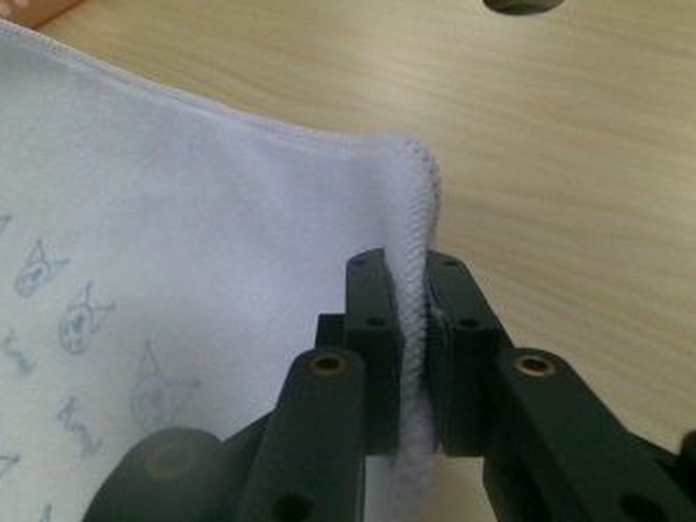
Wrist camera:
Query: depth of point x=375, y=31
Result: approx. 0.295 m
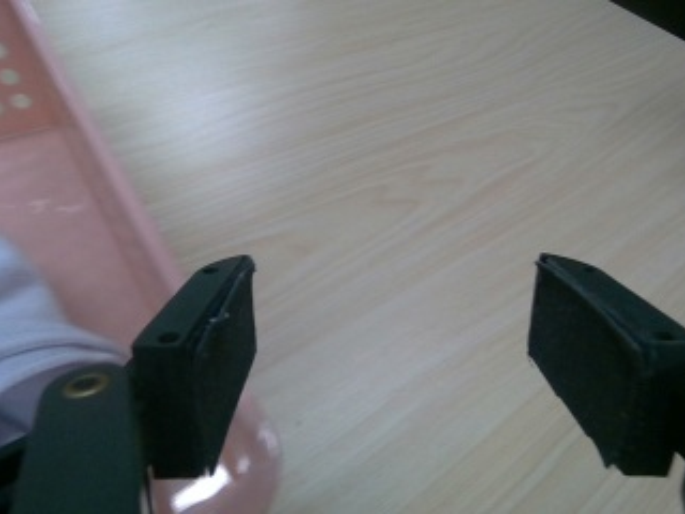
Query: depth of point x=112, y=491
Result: approx. 0.049 m
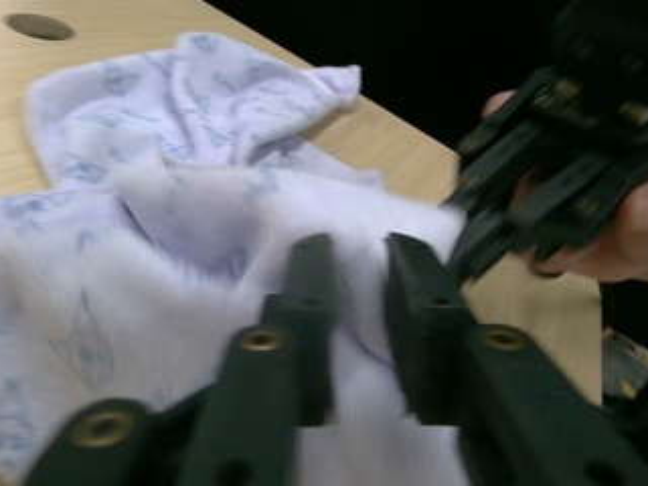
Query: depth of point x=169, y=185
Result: approx. 0.160 m
